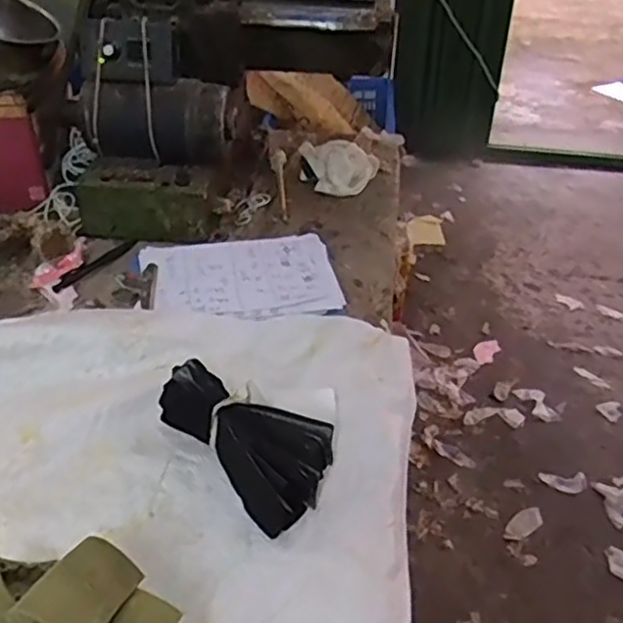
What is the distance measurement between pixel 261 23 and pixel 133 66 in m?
0.17

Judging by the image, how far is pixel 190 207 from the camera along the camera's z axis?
2.454 ft

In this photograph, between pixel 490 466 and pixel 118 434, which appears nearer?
pixel 118 434

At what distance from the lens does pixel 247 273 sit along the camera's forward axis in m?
0.71

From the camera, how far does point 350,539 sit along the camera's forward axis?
0.47 meters

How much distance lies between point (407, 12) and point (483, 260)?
0.85 metres

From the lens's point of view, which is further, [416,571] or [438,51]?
[438,51]

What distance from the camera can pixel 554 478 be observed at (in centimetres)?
136.8

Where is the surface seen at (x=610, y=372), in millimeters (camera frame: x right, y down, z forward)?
(731, 150, 1620)

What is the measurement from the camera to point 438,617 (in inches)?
44.12

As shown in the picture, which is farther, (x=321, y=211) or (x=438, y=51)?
(x=438, y=51)

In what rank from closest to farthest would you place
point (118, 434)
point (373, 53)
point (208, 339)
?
point (118, 434)
point (208, 339)
point (373, 53)

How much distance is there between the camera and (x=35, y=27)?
86.1cm

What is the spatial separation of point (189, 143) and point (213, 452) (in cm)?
35.8

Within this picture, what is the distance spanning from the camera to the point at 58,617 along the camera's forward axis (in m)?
0.34

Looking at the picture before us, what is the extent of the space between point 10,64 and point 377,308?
54.5 cm

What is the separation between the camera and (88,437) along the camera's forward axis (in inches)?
20.85

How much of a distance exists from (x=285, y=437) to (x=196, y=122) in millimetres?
387

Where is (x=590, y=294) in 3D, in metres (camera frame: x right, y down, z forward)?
(0.789, -0.049, 1.877)

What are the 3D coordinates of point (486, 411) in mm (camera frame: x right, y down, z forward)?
(400, 230, 1516)

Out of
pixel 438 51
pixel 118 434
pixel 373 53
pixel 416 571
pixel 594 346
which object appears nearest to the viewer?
pixel 118 434

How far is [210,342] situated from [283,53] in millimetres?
410

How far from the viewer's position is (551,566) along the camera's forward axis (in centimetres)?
121.2
